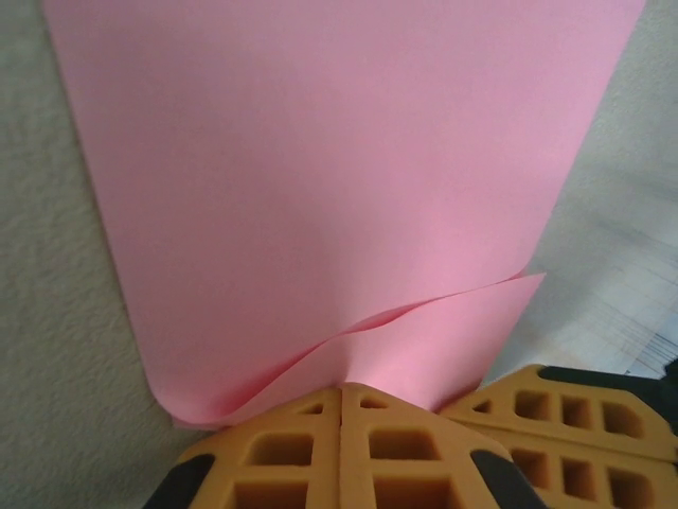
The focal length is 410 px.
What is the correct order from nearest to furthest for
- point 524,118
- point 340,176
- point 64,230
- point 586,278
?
point 64,230
point 340,176
point 524,118
point 586,278

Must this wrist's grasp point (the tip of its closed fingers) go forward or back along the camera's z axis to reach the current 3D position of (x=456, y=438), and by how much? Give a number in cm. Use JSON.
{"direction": "back", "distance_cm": 2.7}

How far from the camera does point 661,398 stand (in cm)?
12.3

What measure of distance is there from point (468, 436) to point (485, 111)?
0.06 metres

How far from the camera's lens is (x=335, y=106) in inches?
2.19

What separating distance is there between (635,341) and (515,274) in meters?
0.42

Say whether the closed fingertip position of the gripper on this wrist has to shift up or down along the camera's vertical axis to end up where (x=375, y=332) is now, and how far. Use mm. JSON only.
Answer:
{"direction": "up", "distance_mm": 17}

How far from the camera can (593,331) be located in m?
0.25

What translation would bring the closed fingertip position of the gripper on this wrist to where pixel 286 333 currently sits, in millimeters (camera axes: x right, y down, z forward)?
(-9, -20, -21)

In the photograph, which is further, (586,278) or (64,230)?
(586,278)

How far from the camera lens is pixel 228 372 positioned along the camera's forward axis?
69mm

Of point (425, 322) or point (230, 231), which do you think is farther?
point (425, 322)

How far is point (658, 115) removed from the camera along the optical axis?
0.13 metres

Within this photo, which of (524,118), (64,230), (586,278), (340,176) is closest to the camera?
(64,230)

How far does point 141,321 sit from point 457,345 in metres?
0.09

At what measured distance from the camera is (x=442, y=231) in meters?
0.09

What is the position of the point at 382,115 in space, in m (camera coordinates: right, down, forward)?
(0.007, -0.020, 0.061)

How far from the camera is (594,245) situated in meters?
0.16

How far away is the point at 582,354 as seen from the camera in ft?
0.88

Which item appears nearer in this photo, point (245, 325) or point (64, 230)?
point (64, 230)

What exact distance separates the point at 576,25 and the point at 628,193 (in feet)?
0.32

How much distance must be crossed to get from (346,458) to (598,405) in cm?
10.0

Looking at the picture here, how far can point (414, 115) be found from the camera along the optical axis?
65mm

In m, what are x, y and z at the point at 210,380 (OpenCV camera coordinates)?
(-0.020, 0.021, 0.067)

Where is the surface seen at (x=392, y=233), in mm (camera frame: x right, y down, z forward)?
(11, -3, 76)

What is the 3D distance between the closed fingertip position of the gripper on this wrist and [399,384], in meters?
0.02

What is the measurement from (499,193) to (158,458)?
8.5 centimetres
